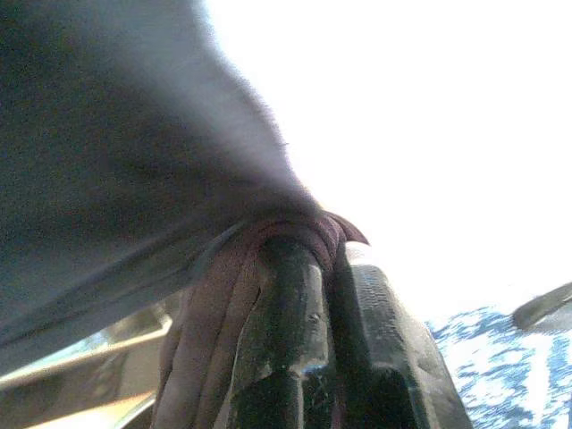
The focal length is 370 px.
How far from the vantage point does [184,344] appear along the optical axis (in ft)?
0.33

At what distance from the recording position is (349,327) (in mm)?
63

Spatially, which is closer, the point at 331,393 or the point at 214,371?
the point at 331,393

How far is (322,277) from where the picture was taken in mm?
76

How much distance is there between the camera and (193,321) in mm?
100

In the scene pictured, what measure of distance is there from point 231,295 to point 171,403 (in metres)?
0.04

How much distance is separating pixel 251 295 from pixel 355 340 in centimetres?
4.0

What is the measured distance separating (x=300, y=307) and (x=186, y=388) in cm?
5.8

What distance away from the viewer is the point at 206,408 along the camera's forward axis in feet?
0.32

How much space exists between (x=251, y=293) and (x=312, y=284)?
31 millimetres

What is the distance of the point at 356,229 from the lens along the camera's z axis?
9.7 centimetres

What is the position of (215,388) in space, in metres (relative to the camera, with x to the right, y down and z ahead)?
(-0.020, 0.047, 0.097)

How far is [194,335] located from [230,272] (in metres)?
0.02

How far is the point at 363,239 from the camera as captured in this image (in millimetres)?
95

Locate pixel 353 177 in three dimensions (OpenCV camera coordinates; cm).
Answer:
(3.8, -2.2, 20.8)

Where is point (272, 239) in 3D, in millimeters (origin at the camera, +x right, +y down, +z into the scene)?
(-4, 6, 90)

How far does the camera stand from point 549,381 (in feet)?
1.18

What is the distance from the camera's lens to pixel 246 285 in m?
0.10

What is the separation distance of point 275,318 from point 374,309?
0.057 ft
